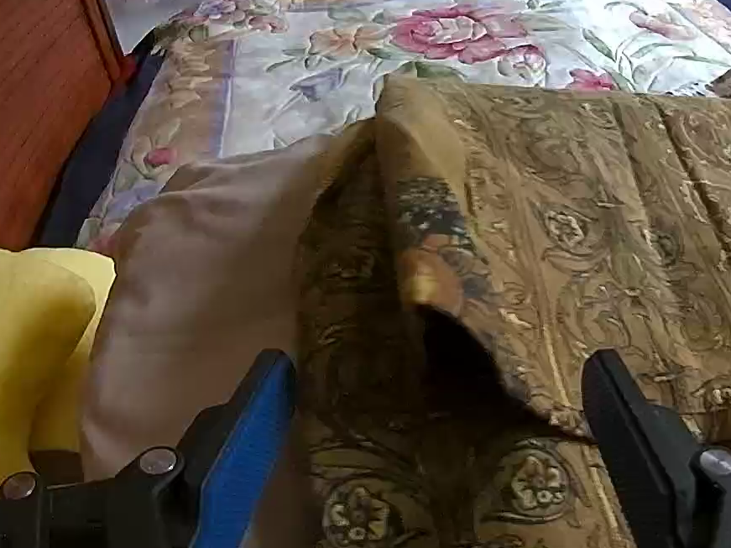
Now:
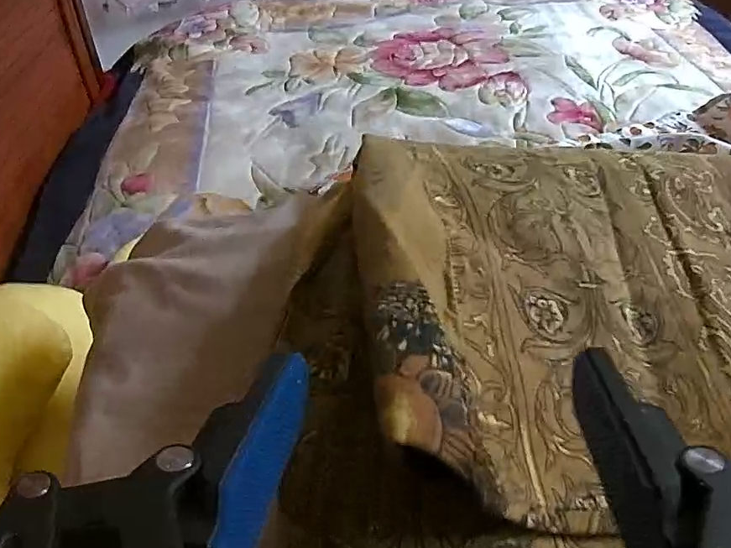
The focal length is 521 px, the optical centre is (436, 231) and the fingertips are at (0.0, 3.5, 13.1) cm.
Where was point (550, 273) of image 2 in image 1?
[569, 192]
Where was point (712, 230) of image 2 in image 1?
[728, 164]
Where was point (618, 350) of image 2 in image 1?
[638, 266]
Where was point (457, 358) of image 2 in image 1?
[478, 255]
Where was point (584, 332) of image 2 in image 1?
[604, 248]
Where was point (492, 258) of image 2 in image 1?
[511, 176]
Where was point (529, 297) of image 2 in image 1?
[548, 211]
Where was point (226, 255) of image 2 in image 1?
[251, 182]
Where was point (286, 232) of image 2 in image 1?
[309, 158]
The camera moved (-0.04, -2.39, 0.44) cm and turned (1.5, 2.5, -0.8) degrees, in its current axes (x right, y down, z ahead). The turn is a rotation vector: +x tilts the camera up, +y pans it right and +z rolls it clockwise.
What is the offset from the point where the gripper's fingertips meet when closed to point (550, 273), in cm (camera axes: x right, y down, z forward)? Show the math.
In image 1: (569, 192)
Lens distortion: small
With the camera's turn undone = (569, 192) rotated by (-1.5, -2.5, 0.8) degrees = (545, 208)
Disparity in y = 208 - 273 = -65 px
Pixels from centre = 208 - 231 = -23 px
Depth = (focal length * move down - pixels from centre * move ahead) / disparity = (521 * (-2.39) - (-23) * 0.44) / (-65) = (-1245.19 - (-10.12)) / (-65) = -1235.07 / (-65) = 19.0 cm
Right of the camera = (x - centre x) * depth / focal length = (550 - 436) * 19.0 / 521 = 4.2 cm
Down from the camera = (y - centre y) * depth / focal length = (273 - 231) * 19.0 / 521 = 1.5 cm
Offset = (right, down, depth) - fingertips = (4.2, 1.5, 19.0) - (0.0, 3.5, 13.1) = (4.2, -2.0, 5.9) cm
Between the fingers? no
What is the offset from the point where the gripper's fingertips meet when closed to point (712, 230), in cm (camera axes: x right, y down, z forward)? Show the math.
In image 1: (728, 164)
Lens distortion: too large to triangulate
Estimated depth: about 22.5 cm
Right of the camera: about 13.3 cm
Down from the camera: about -0.1 cm
Offset = (right, down, depth) - fingertips = (13.3, -0.1, 22.5) - (0.0, 3.5, 13.1) = (13.3, -3.6, 9.4) cm
Between the fingers? no
